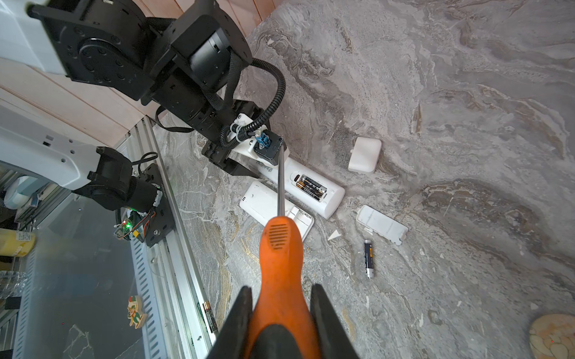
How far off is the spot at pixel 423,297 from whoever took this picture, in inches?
9.6 inches or so.
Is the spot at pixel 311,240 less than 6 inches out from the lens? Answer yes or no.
No
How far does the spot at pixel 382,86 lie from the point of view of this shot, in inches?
I'd say 14.4 inches.
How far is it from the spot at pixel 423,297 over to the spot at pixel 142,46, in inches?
Around 15.6 inches, point to point.
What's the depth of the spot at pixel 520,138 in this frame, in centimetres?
Close to 26.8 centimetres.
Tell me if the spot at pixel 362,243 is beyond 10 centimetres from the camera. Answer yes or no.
Yes
